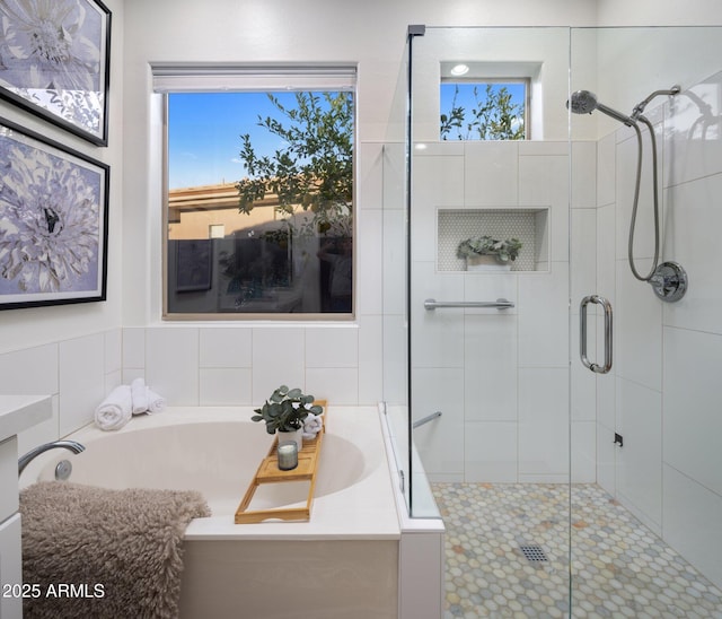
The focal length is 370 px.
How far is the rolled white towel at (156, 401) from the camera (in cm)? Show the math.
Opposite edges: (150, 386), (150, 413)
Actual size ≈ 13.2 cm
Apparent size = 413 − 386 = 27 px
Distance = focal length × actual size ÷ apparent size = 370 × 13.2 ÷ 27 = 180.9 cm
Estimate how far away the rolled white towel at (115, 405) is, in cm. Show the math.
Opposite edges: (131, 388), (95, 425)
Actual size ≈ 23.0 cm
Apparent size = √((131 − 95)² + (425 − 388)²) = 52 px
Distance = focal length × actual size ÷ apparent size = 370 × 23.0 ÷ 52 = 163.7 cm
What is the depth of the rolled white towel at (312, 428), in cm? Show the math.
Opposite edges: (311, 413), (311, 439)
Actual size ≈ 10.9 cm
Apparent size = 439 − 413 = 26 px
Distance = focal length × actual size ÷ apparent size = 370 × 10.9 ÷ 26 = 155.1 cm
